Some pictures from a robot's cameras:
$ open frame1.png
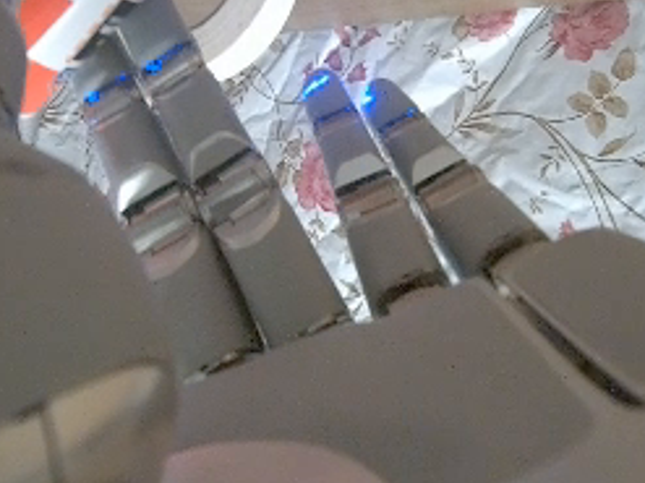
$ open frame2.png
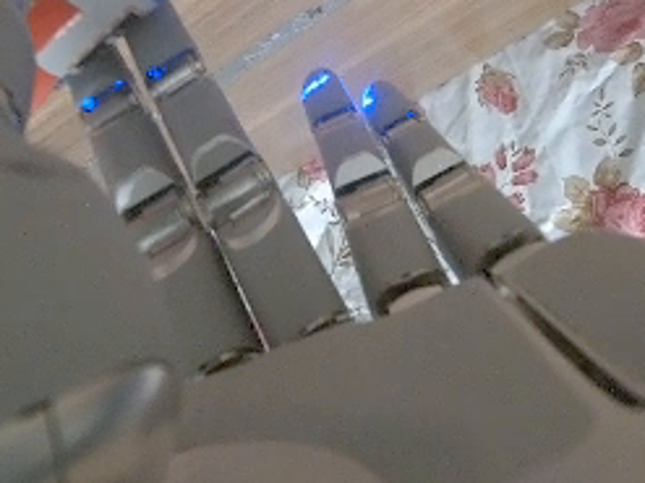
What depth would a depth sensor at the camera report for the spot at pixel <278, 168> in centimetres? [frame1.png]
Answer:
62.3
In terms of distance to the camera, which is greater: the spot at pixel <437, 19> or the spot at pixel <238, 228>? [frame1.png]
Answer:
spot at pixel <437, 19>
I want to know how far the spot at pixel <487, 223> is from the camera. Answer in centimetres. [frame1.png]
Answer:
11.0
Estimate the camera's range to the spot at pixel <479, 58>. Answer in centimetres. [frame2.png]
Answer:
51.4
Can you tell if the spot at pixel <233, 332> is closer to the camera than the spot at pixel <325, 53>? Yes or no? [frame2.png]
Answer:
yes
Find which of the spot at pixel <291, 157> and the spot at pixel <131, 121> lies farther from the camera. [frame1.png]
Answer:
spot at pixel <291, 157>
